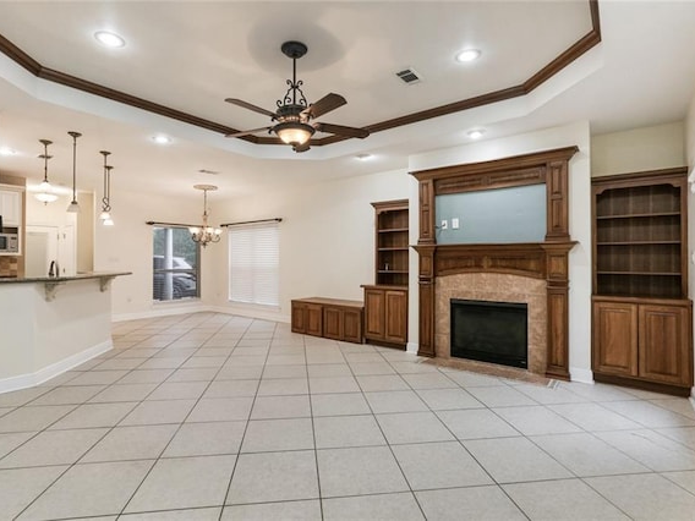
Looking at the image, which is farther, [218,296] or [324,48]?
[218,296]

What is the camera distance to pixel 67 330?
14.5 feet

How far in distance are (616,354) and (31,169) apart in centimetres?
920

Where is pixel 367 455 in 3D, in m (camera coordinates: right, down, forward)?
(0.14, 1.37, 2.47)

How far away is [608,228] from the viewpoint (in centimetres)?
439

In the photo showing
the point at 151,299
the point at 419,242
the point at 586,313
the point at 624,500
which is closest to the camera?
the point at 624,500

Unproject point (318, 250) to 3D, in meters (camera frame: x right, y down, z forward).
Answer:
(-0.59, -0.21, 7.10)

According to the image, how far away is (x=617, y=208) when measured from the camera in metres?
4.36

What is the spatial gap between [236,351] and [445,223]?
3.60 metres

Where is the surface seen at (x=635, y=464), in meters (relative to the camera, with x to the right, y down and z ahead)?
(1.93, 1.36, 2.40)

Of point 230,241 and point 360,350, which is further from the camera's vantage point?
point 230,241

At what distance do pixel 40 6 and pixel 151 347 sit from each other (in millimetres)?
4458

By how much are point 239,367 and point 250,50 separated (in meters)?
3.55

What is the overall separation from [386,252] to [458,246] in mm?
1657

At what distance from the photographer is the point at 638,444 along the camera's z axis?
2.66m

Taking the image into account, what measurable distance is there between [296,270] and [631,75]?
234 inches

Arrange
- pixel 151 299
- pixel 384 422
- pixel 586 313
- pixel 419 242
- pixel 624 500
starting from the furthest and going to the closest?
pixel 151 299 → pixel 419 242 → pixel 586 313 → pixel 384 422 → pixel 624 500

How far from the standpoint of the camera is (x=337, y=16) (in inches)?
104

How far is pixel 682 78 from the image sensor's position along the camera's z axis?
311cm

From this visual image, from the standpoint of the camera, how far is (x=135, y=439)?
2653 mm

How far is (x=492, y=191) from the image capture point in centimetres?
464

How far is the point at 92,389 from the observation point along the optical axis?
3.68 meters

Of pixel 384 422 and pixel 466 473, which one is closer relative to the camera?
pixel 466 473
